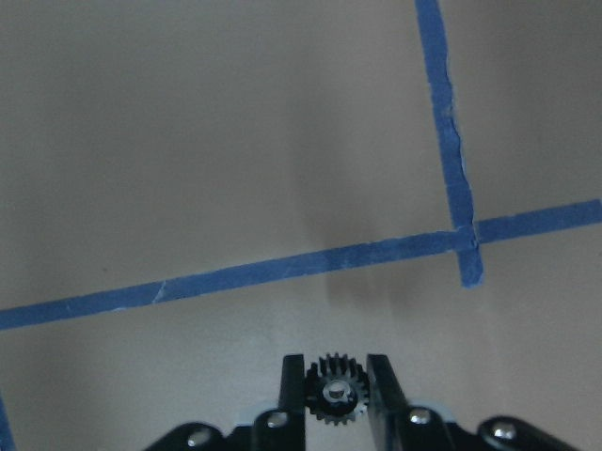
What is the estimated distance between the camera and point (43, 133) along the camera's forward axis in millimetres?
203

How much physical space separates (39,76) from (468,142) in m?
0.194

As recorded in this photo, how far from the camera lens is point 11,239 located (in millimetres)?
211

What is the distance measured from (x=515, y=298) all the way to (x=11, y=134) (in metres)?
0.240

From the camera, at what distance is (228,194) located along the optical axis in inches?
7.71

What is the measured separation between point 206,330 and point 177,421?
4.9 cm

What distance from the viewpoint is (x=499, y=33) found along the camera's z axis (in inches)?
6.90

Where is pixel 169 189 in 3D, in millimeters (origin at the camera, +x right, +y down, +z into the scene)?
(-61, -16, 199)

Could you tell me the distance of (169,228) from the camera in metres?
0.201

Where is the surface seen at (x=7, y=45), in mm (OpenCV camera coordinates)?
(-136, -83, 200)

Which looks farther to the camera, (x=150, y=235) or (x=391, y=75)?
(x=150, y=235)

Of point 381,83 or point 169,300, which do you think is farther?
point 169,300

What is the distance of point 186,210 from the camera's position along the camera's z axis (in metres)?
0.199

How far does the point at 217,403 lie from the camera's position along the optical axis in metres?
0.208

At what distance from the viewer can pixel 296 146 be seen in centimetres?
19.0

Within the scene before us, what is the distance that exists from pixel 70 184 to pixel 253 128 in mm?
91

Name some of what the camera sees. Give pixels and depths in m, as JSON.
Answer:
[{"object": "small black toothed bearing gear", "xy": [336, 396], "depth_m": 0.138}, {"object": "blue tape lines", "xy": [465, 246], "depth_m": 0.186}]
